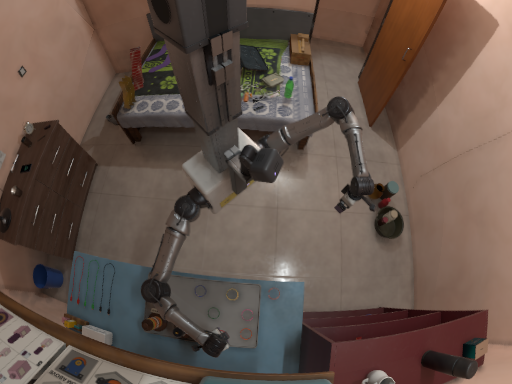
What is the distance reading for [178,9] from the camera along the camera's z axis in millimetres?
297

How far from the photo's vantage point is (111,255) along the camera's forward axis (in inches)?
75.06

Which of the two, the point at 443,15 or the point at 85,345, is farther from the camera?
the point at 443,15

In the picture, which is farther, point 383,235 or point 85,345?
point 383,235

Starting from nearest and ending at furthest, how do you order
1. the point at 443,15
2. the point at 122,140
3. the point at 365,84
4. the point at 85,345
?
the point at 85,345 < the point at 443,15 < the point at 122,140 < the point at 365,84

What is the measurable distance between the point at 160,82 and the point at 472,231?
3.00m

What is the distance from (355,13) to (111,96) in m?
3.70

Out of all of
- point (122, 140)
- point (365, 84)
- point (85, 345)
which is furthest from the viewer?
point (365, 84)

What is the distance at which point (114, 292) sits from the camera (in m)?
1.09

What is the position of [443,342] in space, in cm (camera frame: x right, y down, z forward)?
(79.7, 64.0, 65.3)

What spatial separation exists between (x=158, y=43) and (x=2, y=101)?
1.90 m

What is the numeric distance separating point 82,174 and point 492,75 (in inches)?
142.24

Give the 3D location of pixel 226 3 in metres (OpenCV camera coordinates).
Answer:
(-0.054, -0.345, 0.342)

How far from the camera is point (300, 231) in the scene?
6.749 ft

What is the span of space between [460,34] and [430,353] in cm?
225.4

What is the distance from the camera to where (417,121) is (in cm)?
199.9

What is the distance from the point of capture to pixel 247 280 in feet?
3.81

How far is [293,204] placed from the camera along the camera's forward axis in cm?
215.0

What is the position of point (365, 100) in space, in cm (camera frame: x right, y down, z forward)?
(135.0, -112.8, 260.1)

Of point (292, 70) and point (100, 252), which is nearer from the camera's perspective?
point (100, 252)

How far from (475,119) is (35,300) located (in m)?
3.90

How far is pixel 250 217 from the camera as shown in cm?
209.4

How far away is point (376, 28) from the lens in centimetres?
264.6
